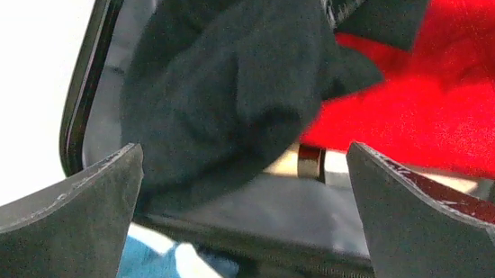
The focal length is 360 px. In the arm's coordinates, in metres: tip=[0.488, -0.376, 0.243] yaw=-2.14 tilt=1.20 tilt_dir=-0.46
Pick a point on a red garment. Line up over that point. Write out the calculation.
Red garment: at (451, 108)
Spot straight below the gripper: (300, 173)
Error right in the image ≈ 0.125 m
Error up in the image ≈ 0.043 m
Image right, in the arm's axes = (cos(yaw), sin(yaw)) = (cos(-2.14), sin(-2.14)) = (-0.539, -0.842)
Image up, in the arm's axes = (-sin(yaw), cos(yaw)) = (0.842, -0.539)
Move = error right * image right + error up * image up = 0.125 * (-0.539, -0.842) + 0.043 * (0.842, -0.539) = (-0.031, -0.128) m
Target = tip + move = (0.488, -0.376) + (-0.031, -0.128) = (0.457, -0.504) m
Distance to move = sqrt((-0.031)^2 + (-0.128)^2) = 0.132 m
Lined up already (within 0.02 m)? 0.132 >= 0.02, so no
